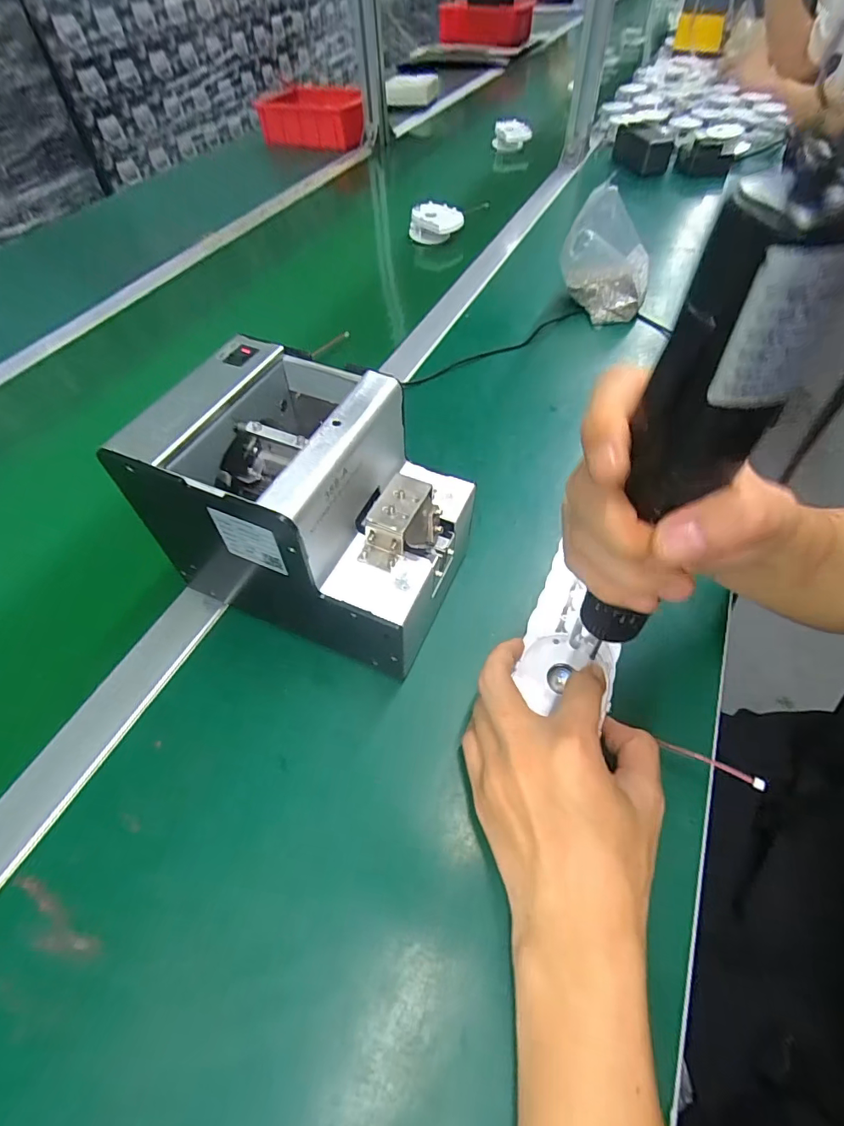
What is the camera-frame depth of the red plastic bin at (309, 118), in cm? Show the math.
Edge pixels: (256, 113), (364, 119)
Physical size across the view ≈ 26.5 cm
Size in pixels = sqrt((364 - 256)^2 + (119 - 113)^2) = 108 px
Focal length ≈ 490 px
Distance = focal length * physical size / size in pixels = 490 * 26.5 / 108 = 120.2 cm
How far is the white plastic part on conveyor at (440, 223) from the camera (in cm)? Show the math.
Edge pixels: (409, 223), (464, 223)
Physical size across the view ≈ 9.0 cm
Size in pixels = 464 - 409 = 55 px
Distance = focal length * physical size / size in pixels = 490 * 9.0 / 55 = 80.2 cm
